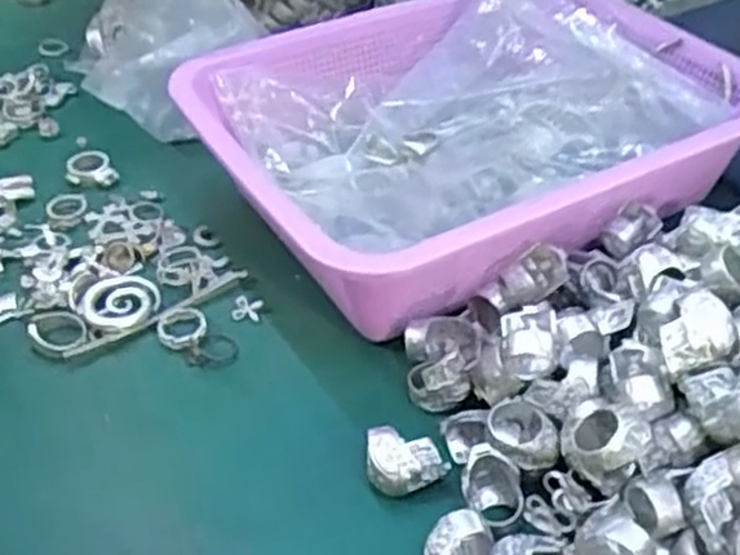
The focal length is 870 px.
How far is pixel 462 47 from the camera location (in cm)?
55.5

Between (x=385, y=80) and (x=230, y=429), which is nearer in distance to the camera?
(x=230, y=429)

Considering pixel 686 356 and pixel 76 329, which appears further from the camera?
pixel 76 329

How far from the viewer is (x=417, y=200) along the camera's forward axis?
475 millimetres

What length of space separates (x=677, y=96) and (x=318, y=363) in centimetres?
25.6

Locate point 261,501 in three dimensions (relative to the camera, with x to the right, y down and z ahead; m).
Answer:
(-0.047, 0.097, 0.381)

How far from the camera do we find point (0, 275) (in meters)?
0.477

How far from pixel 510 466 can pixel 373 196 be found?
18.4 centimetres

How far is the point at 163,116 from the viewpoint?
0.572 meters

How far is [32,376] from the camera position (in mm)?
429

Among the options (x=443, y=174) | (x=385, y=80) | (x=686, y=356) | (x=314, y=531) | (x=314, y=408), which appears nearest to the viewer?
(x=686, y=356)

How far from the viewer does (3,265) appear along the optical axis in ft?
1.582

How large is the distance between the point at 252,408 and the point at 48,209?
19.5cm

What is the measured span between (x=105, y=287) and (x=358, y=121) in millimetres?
182

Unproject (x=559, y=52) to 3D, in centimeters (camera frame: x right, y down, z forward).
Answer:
(11.2, -13.3, 51.0)

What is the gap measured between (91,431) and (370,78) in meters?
0.276

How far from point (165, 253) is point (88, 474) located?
14.2 cm

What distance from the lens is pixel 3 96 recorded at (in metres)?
0.612

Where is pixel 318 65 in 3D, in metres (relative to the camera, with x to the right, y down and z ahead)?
(-0.032, -0.131, 0.535)

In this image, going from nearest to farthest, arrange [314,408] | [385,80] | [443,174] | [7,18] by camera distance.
[314,408]
[443,174]
[385,80]
[7,18]

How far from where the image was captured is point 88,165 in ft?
1.797

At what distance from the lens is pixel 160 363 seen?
17.09 inches

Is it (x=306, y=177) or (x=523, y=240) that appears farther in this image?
(x=306, y=177)
